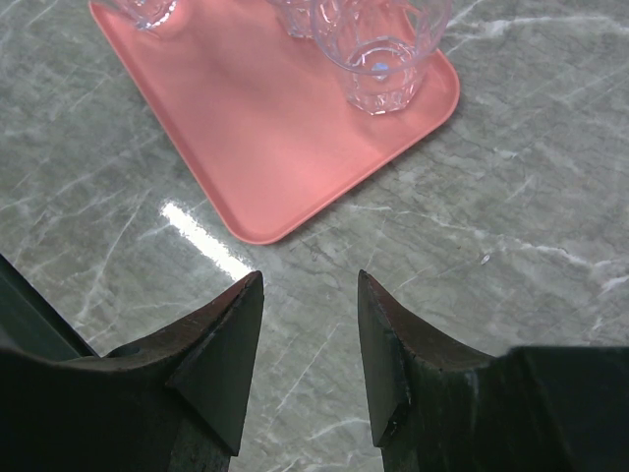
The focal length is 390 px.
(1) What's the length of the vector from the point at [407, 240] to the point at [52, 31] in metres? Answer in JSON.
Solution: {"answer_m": 0.399}
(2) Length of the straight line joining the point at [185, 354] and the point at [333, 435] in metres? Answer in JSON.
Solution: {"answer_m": 0.274}
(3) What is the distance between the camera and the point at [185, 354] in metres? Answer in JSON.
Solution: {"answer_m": 0.073}
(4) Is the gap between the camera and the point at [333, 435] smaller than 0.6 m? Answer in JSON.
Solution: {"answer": true}
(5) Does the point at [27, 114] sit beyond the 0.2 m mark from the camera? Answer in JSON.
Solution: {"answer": true}
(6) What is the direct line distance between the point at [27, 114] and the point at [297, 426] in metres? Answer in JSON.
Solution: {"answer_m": 0.391}
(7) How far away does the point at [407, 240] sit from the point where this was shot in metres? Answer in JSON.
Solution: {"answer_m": 0.308}
